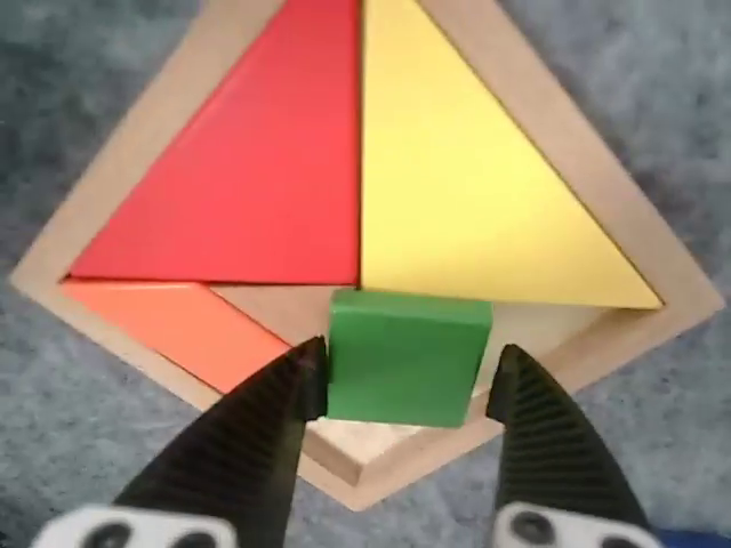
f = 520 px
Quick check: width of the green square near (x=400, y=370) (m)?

approx. 0.036 meters

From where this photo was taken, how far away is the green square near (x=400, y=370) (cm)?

approx. 12.6 centimeters

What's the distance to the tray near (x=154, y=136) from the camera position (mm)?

approx. 109 millimeters

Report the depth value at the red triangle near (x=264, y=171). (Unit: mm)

approx. 110 millimeters

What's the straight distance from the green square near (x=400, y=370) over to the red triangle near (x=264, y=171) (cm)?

approx. 5.7 centimeters

